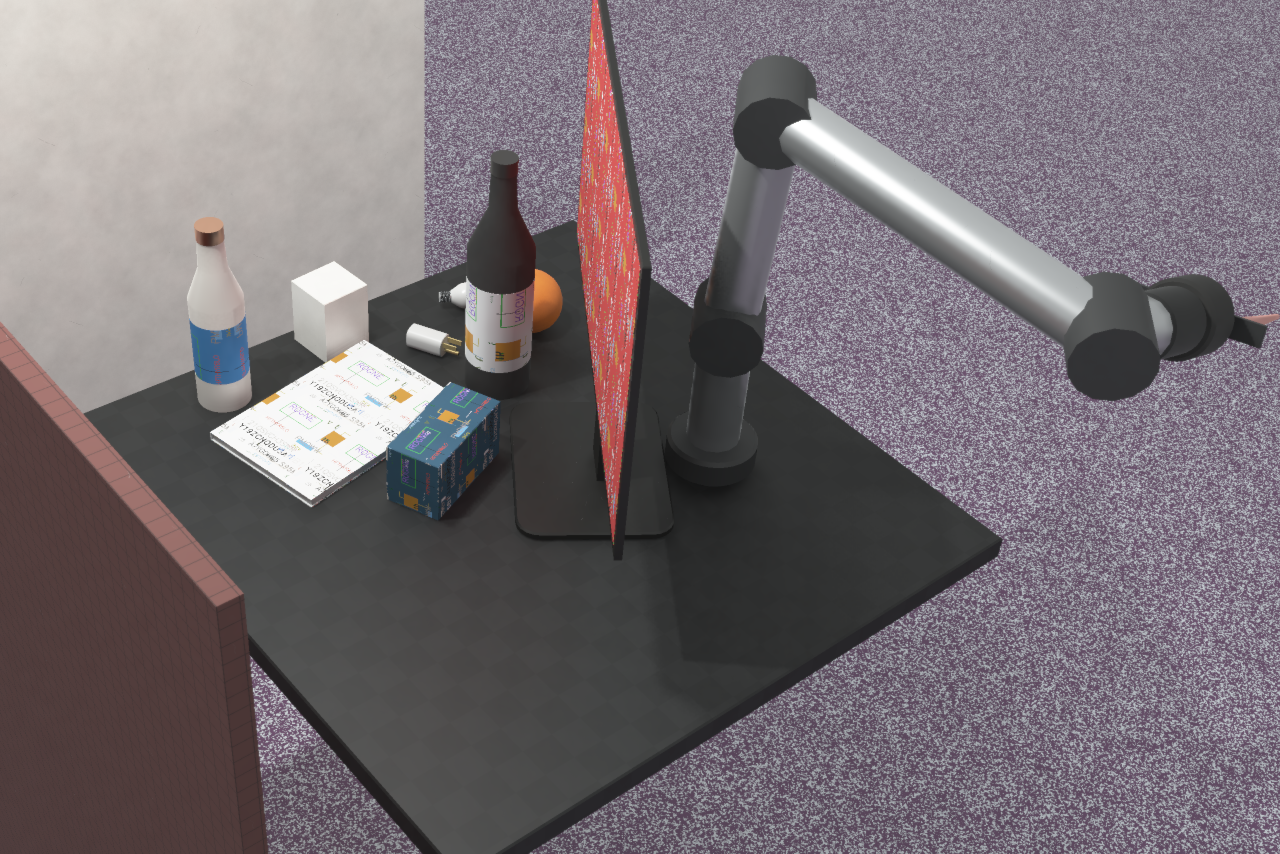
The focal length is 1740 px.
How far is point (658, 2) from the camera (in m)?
4.70
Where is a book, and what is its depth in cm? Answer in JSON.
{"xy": [329, 422], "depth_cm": 193.6}
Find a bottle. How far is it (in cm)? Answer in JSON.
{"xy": [218, 324], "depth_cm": 187.3}
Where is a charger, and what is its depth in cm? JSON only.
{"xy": [431, 340], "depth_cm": 204.5}
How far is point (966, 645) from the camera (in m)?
2.96
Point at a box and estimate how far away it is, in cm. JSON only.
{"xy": [443, 450], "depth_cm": 181.8}
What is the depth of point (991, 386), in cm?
352.2
